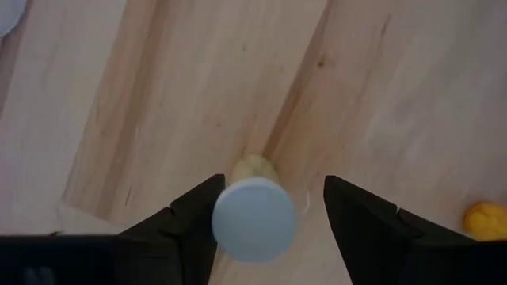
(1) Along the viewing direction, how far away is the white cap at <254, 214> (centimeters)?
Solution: Approximately 8.4 centimeters
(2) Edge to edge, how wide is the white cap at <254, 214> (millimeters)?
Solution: Approximately 27 millimeters
